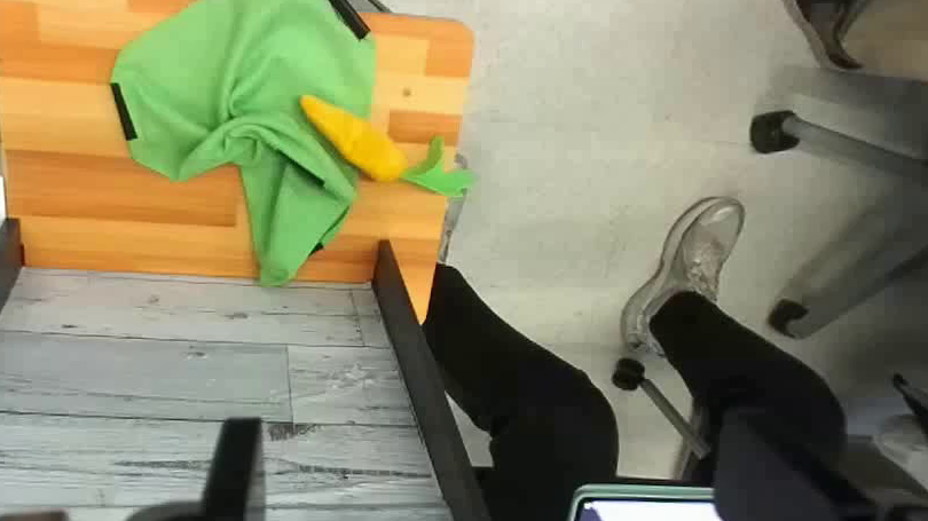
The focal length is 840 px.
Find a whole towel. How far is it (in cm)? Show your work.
Pixel: (244, 66)
Edge pixels: (176, 14), (355, 193)
Size in the image = √((355 - 176)² + (193 - 14)²) = 253 px
Actual size ≈ 19.4 cm
Depth = focal length · actual size / size in the image = 840 · 19.4 / 253 = 64.4 cm
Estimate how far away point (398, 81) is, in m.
0.689
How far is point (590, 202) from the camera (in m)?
1.344
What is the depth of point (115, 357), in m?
0.642
